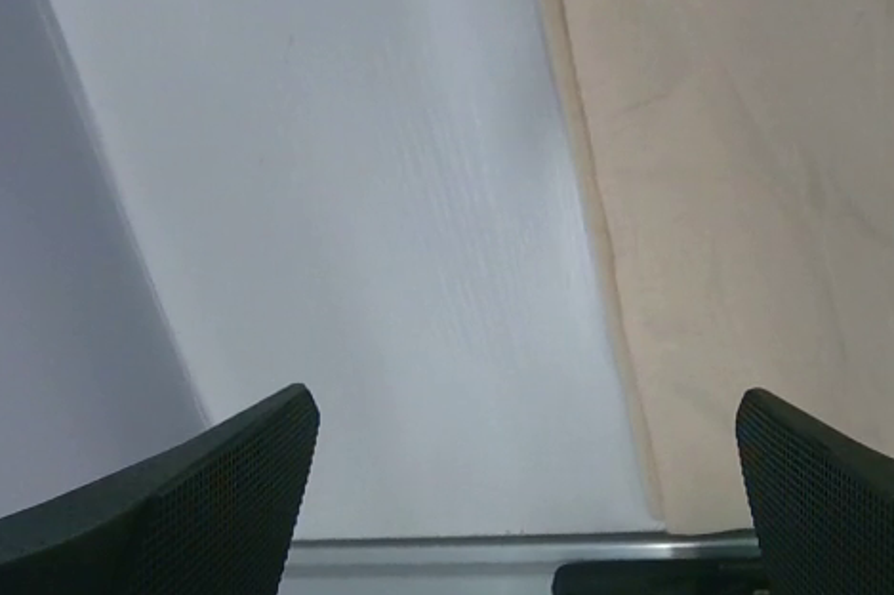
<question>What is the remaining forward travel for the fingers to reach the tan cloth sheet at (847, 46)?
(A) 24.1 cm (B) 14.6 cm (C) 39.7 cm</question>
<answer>(B)</answer>
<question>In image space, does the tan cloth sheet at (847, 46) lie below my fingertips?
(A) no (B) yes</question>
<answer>(A)</answer>
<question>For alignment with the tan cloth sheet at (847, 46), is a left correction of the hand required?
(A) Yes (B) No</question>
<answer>(B)</answer>
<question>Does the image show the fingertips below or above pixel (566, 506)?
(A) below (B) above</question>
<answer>(B)</answer>
